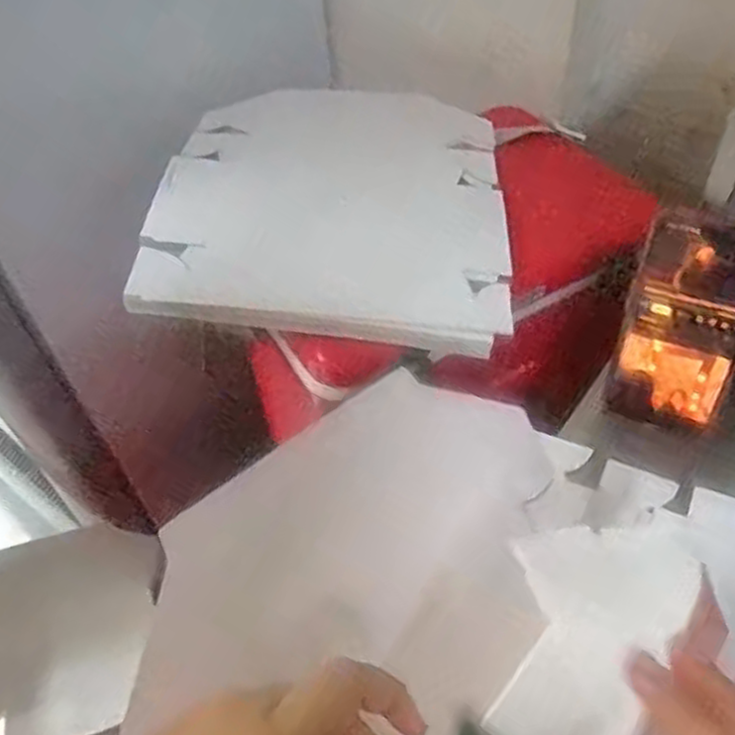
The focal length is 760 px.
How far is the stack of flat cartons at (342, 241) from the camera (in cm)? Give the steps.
Opposite edges: (148, 207), (511, 256)
Physical size ≈ 32.1 cm
Size in the image = √((511 - 148)² + (256 - 207)²) = 366 px
Depth = focal length · physical size / size in the image = 760 · 32.1 / 366 = 66.7 cm
